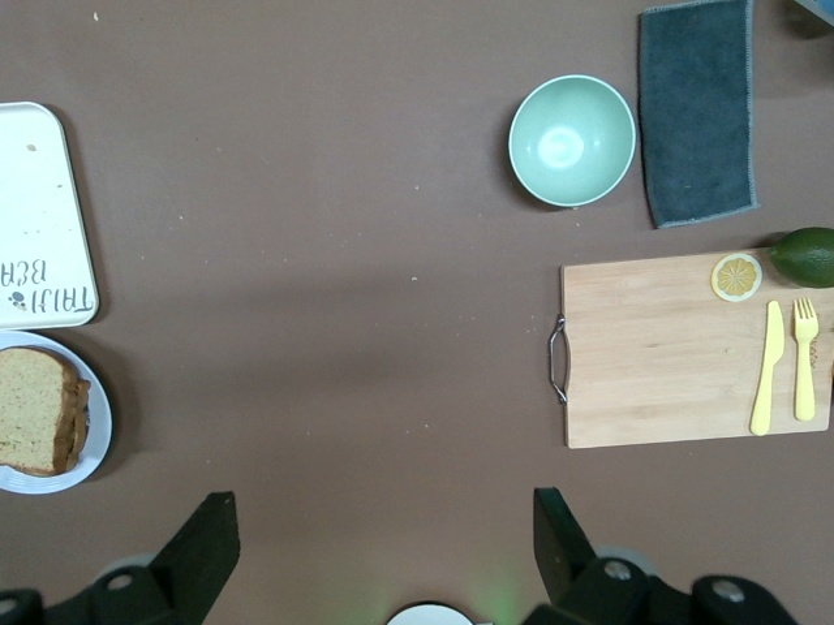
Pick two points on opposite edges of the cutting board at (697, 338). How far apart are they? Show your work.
Actual span: about 23.5 cm
Edge pixels: (692, 256), (705, 438)
Span in the image = sqrt((705 - 692)^2 + (438 - 256)^2) = 182 px
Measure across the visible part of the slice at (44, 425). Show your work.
Actual span: about 15.0 cm
Edge pixels: (44, 350), (44, 475)
Span in the image = 475 - 350 = 125 px
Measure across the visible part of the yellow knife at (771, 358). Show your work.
Actual span: about 16.7 cm
Edge pixels: (760, 435), (779, 305)
Span in the image = sqrt((779 - 760)^2 + (435 - 305)^2) = 131 px
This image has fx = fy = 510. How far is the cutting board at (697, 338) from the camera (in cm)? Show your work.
Depth = focal length * actual span / span in the image = 510 * 23.5 / 182 = 65.9 cm
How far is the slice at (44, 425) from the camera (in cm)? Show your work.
Depth = focal length * actual span / span in the image = 510 * 15.0 / 125 = 61.2 cm
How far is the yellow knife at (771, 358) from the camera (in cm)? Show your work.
Depth = focal length * actual span / span in the image = 510 * 16.7 / 131 = 65.0 cm
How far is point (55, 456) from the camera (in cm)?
60.1
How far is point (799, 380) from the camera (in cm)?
61.8
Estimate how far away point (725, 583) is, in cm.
9.6
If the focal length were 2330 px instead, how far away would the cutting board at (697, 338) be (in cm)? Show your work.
Depth = focal length * actual span / span in the image = 2330 * 23.5 / 182 = 300.9 cm
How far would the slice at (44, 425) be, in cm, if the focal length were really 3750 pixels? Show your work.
Depth = focal length * actual span / span in the image = 3750 * 15.0 / 125 = 450.0 cm
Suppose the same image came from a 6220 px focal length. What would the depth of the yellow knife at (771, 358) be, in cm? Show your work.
Depth = focal length * actual span / span in the image = 6220 * 16.7 / 131 = 792.9 cm
